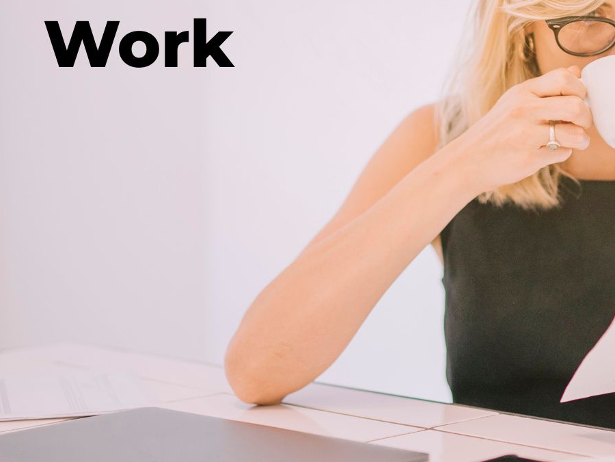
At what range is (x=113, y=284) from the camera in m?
3.29

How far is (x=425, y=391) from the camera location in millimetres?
2994

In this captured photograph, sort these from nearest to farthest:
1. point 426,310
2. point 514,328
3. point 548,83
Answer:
point 548,83, point 514,328, point 426,310

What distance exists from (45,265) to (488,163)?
7.28 ft

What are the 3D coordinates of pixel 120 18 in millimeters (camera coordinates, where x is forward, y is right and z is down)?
(3245, -498, -571)

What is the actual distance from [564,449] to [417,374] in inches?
80.6

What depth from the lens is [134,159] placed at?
3262mm

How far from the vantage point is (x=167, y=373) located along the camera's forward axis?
4.42ft

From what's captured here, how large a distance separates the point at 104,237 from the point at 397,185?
208 cm

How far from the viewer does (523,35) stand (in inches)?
60.1

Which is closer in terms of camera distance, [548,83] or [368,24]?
[548,83]

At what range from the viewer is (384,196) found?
1334 mm

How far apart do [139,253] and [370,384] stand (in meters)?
0.72

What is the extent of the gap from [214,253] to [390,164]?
1.77 metres

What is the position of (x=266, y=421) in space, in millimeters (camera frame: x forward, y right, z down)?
(1087, -35, 169)

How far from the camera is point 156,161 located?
3263 millimetres

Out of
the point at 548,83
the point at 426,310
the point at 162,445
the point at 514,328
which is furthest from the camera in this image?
the point at 426,310

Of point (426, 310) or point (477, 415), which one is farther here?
point (426, 310)

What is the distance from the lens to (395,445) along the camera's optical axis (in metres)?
0.98

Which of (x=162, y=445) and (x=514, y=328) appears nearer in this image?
(x=162, y=445)

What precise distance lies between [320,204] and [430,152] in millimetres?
1478

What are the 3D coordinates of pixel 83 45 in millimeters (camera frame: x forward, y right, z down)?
(3244, -595, -496)

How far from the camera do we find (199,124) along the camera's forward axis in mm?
3259
